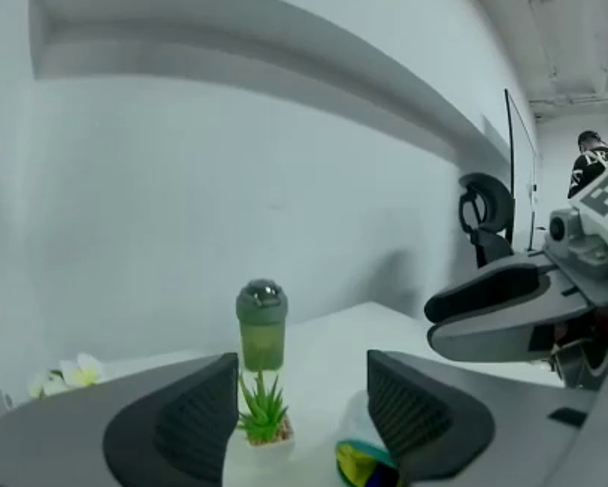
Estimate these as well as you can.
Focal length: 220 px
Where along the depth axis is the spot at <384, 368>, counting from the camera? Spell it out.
seven centimetres
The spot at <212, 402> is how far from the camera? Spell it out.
seven centimetres
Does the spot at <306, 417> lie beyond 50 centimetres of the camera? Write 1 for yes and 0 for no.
0
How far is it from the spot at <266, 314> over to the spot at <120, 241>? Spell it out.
thirty-five centimetres
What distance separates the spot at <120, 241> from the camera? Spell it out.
thirty-nine centimetres
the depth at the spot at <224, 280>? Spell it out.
fifty-two centimetres
